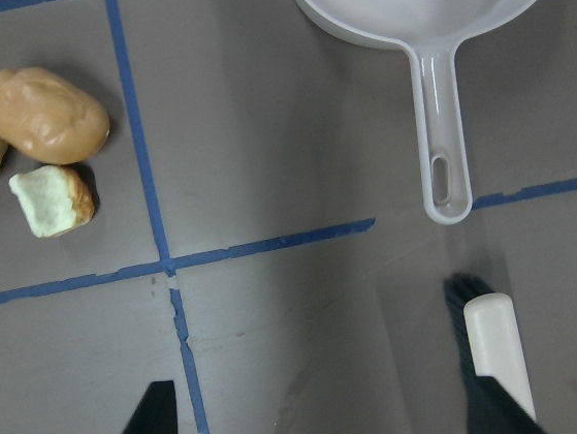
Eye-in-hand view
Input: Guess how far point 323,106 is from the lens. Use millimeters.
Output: ~408 mm
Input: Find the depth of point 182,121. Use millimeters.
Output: ~408 mm
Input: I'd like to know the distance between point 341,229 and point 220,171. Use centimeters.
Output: ~11.6 cm
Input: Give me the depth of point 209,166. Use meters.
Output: ~0.412 m
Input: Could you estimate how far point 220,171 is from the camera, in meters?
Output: ~0.412 m
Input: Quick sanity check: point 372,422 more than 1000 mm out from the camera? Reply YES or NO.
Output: NO
